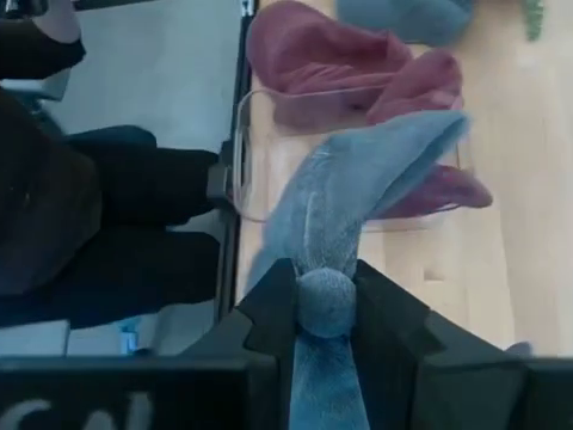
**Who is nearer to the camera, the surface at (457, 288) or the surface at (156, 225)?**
The surface at (457, 288)

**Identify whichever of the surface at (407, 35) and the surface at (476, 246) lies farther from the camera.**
The surface at (407, 35)

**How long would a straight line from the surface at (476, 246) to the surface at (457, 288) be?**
0.057m

